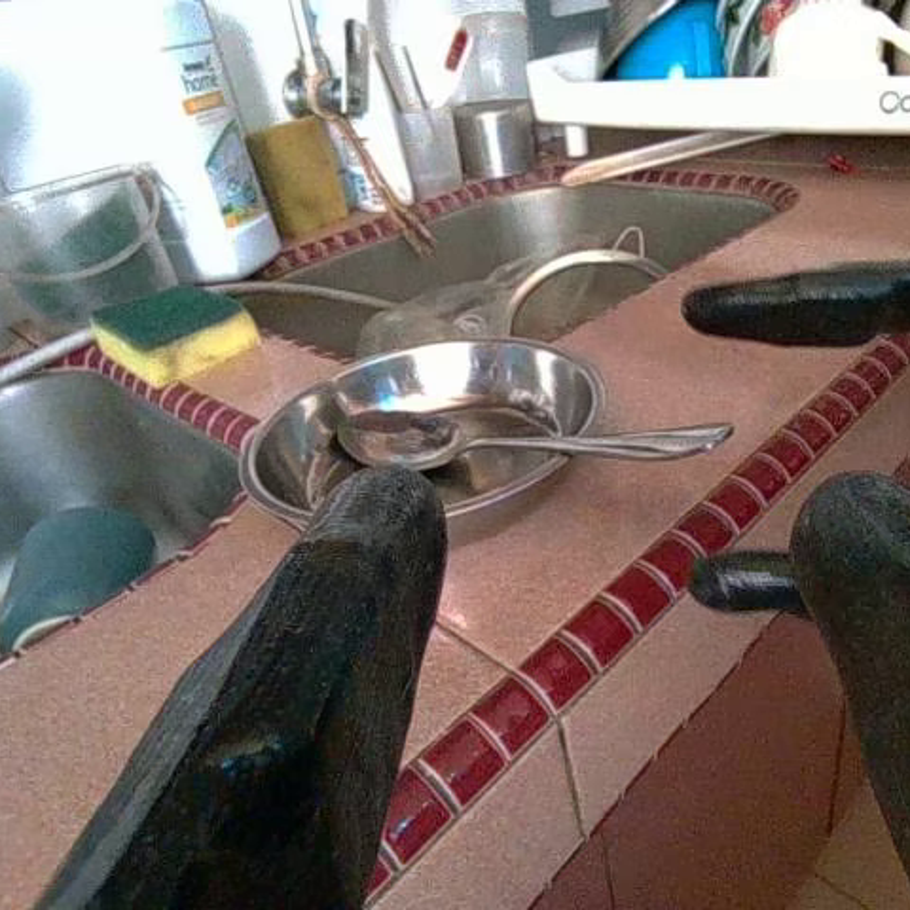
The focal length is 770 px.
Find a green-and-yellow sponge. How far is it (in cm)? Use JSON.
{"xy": [167, 336], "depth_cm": 44.1}
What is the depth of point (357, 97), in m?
0.66
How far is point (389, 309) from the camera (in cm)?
63.5
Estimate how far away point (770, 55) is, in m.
0.65
